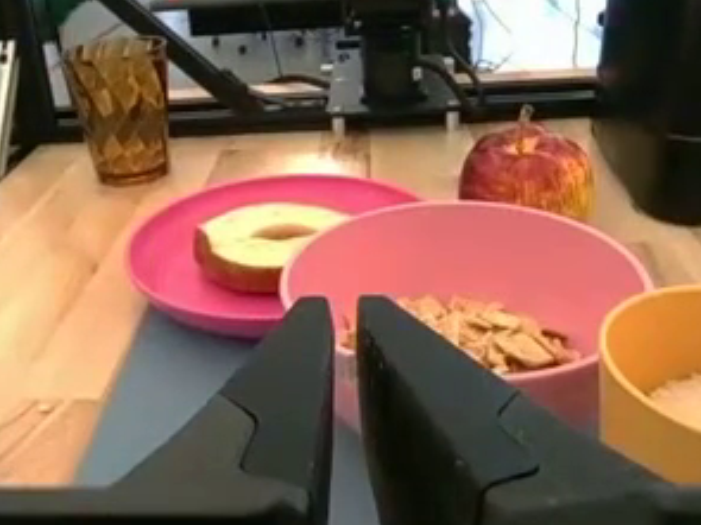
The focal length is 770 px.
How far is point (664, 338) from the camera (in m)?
0.239
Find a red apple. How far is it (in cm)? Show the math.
Location: (528, 167)
Edge pixels: (473, 149), (592, 171)
Size in the image = √((592 − 473)² + (171 − 149)²) = 121 px
Physical size ≈ 6.5 cm
Distance = focal length × physical size ÷ size in the image = 770 × 6.5 ÷ 121 = 41.4 cm
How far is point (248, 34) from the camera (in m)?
1.227
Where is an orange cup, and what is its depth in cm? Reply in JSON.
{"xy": [687, 331], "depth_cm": 24.0}
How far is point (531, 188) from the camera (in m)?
0.414
